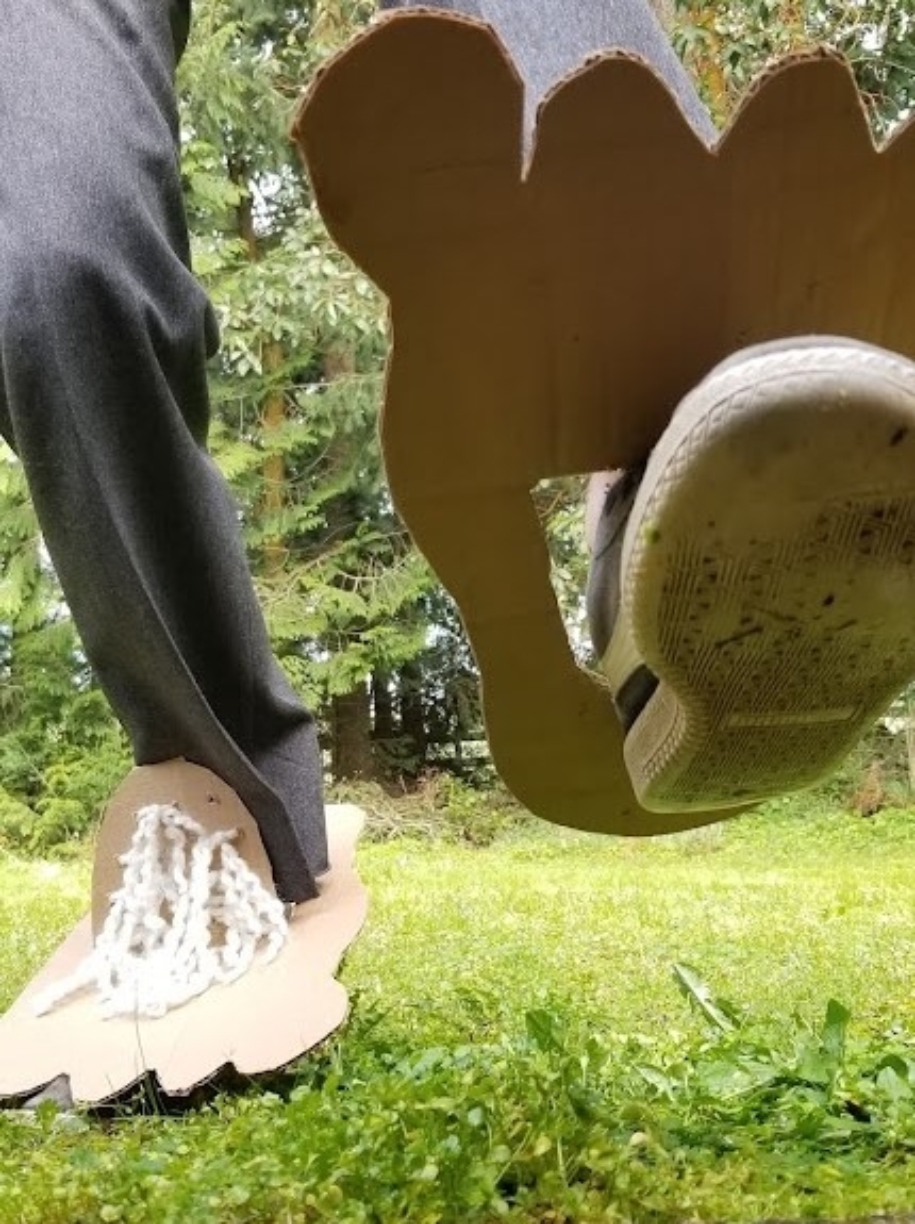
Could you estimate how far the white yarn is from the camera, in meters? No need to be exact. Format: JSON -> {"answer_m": 1.5}
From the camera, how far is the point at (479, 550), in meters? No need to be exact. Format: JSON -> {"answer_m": 1.4}
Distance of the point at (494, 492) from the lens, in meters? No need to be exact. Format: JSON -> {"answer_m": 1.4}
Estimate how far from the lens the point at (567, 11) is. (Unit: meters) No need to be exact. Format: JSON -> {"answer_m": 1.4}
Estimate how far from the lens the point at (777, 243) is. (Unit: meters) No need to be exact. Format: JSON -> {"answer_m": 1.3}
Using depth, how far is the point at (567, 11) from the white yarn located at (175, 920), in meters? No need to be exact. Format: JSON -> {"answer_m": 0.6}
